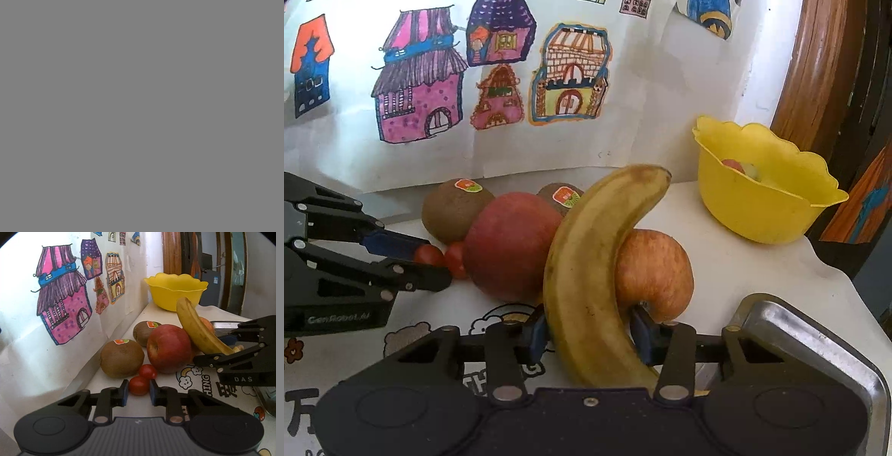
Operator: Looking at this photo, what's the depth of the small cherry tomato at pixel (138, 384)?
(A) 14.9 centimetres (B) 4.3 centimetres (C) 2.3 centimetres (D) 8.0 centimetres
Robot: (A)
Operator: Estimate the distance that separates the spot at (144, 372) and the small cherry tomato at pixel (138, 384).
(A) 4.2 centimetres (B) 2.1 centimetres (C) 0.5 centimetres (D) 1.1 centimetres
Robot: (B)
Operator: What's the z-distance of the spot at (185, 282) from the camera?
(A) 14.5 centimetres (B) 43.3 centimetres (C) 25.0 centimetres
Robot: (B)
Operator: Would the spot at (179, 278) be more than 20 centimetres from the camera in this shot?
(A) Yes (B) No
Robot: (A)
